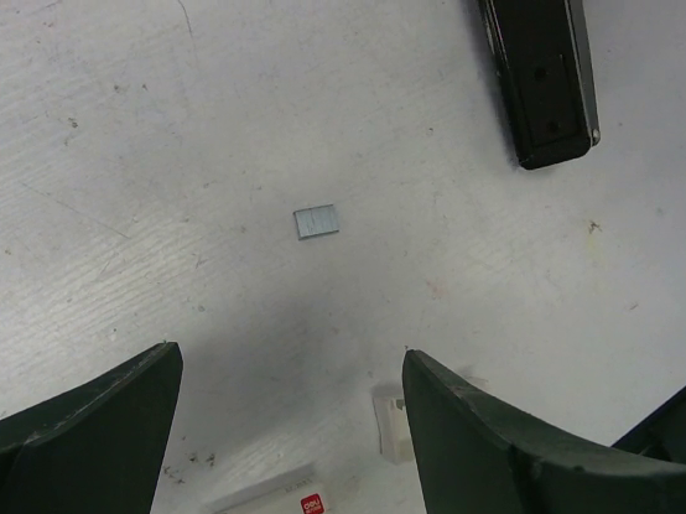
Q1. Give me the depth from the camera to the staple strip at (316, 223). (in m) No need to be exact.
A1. It's roughly 0.22 m from the lens.

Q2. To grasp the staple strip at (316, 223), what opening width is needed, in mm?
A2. The staple strip at (316, 223): about 14 mm.

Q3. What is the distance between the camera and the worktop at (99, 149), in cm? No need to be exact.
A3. The camera is 20 cm from the worktop at (99, 149).

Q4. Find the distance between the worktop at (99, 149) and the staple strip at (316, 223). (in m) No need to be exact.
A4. roughly 0.10 m

